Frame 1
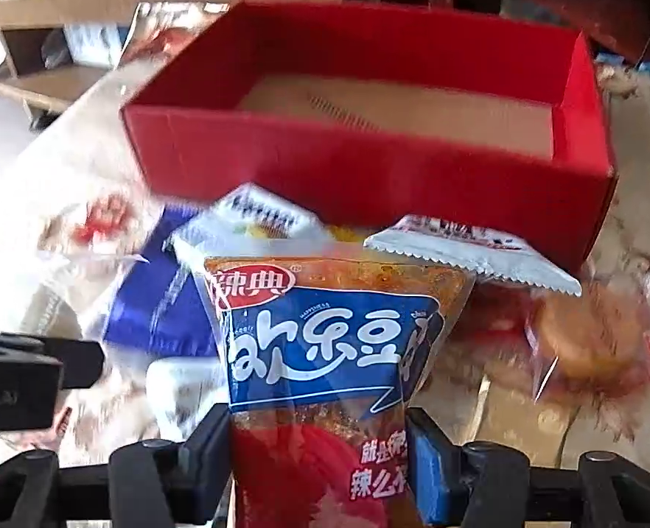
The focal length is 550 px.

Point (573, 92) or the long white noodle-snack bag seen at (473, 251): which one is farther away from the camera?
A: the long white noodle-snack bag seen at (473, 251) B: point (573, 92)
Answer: B
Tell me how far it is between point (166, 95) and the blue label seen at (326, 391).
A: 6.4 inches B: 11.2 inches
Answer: B
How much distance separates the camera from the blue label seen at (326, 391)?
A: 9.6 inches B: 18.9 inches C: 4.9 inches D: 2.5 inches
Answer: C
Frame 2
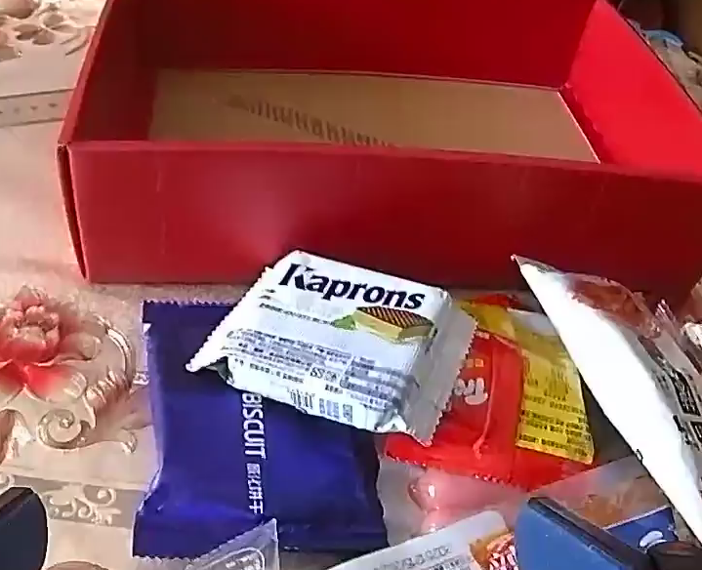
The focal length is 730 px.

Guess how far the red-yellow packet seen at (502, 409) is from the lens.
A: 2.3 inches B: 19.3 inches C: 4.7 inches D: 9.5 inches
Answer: D
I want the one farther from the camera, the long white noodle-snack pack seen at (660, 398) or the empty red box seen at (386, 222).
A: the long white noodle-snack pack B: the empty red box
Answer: B
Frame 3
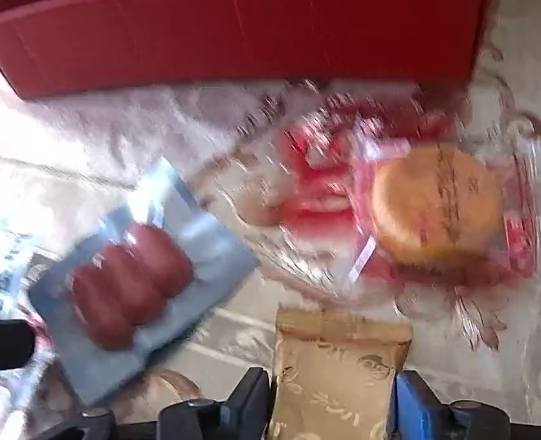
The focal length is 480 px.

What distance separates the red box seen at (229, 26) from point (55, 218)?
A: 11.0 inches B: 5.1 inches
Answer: B
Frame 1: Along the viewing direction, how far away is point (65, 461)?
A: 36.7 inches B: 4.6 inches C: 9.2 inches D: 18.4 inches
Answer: C
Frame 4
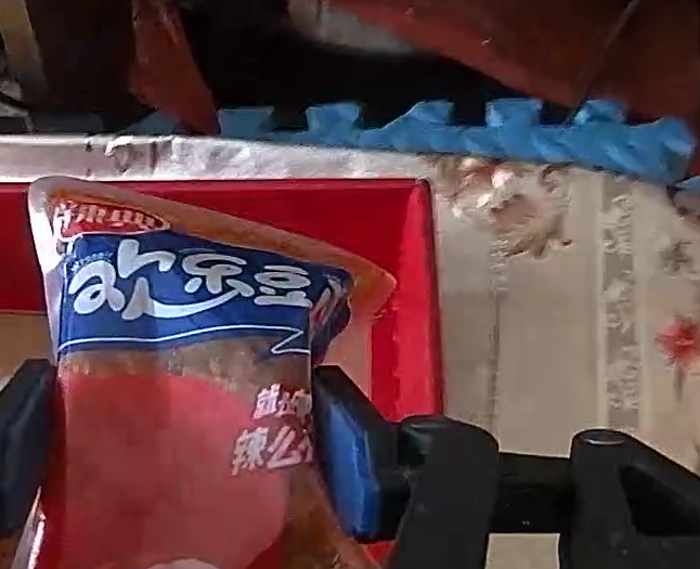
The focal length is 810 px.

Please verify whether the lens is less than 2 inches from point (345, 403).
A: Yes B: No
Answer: B
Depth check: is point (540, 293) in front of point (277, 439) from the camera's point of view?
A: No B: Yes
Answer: A
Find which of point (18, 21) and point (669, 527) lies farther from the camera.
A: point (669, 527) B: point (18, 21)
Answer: B
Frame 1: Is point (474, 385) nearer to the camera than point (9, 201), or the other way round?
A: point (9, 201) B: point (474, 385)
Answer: B
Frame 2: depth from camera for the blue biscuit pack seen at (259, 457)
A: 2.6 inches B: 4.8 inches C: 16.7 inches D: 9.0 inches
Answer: D
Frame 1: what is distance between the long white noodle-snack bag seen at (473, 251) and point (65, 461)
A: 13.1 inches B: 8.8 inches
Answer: B
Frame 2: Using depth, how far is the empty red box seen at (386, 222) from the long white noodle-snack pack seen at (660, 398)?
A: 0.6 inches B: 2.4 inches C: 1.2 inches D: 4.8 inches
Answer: D
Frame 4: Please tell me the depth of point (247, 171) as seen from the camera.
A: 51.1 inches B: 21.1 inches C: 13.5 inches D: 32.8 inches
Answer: C
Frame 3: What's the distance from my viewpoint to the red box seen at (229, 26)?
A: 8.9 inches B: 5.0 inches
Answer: A
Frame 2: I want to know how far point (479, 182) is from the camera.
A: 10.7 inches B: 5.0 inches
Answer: A
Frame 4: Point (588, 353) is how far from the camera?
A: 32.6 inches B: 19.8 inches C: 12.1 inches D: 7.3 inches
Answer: C
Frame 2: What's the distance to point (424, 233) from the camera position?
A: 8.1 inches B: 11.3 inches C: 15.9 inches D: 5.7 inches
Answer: B
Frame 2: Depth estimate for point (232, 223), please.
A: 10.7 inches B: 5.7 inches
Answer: A
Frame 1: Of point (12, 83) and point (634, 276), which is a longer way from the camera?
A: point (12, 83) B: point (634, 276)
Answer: A
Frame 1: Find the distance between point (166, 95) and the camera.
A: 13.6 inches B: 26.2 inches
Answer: A
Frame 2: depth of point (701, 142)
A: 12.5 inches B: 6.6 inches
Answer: A
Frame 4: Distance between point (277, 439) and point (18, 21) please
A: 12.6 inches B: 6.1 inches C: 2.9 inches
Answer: A
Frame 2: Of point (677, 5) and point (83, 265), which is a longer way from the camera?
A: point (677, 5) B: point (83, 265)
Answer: A
